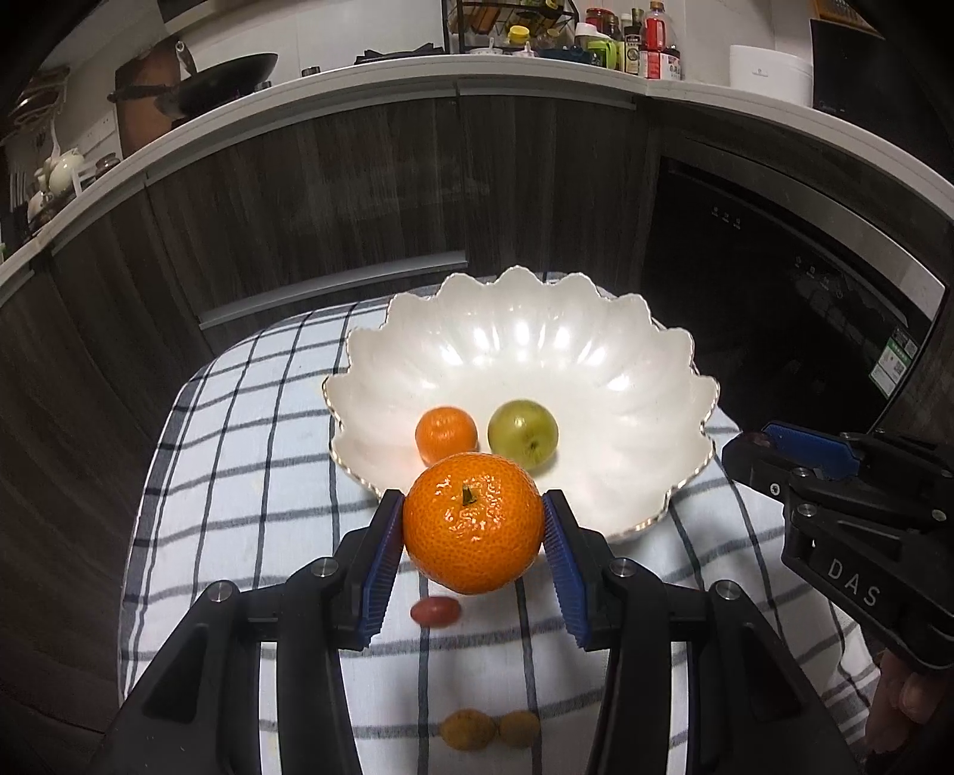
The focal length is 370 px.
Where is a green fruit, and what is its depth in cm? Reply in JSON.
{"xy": [522, 431], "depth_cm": 23.4}
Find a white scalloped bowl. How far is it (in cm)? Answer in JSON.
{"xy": [624, 391], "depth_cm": 30.2}
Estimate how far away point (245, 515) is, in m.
0.24
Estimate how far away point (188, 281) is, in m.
0.54
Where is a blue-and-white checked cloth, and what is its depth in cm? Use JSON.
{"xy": [246, 496], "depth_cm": 25.3}
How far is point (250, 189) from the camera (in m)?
0.47
